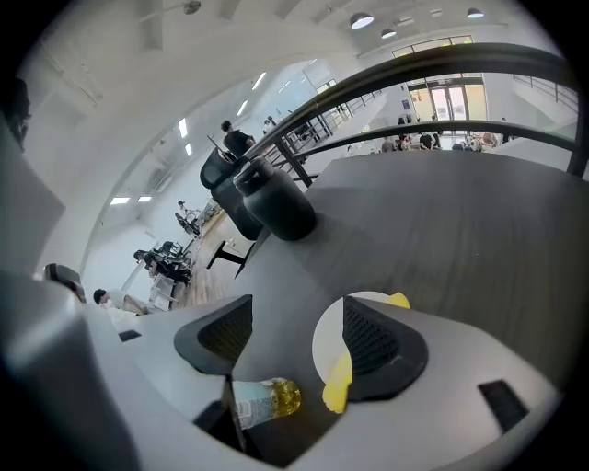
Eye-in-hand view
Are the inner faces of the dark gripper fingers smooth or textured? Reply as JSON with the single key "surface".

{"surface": "textured"}

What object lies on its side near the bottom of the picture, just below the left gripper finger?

a small bottle

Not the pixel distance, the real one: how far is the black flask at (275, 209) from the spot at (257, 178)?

73 mm.

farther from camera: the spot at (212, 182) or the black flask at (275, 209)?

The spot at (212, 182).

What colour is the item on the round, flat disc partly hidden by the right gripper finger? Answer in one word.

Yellow

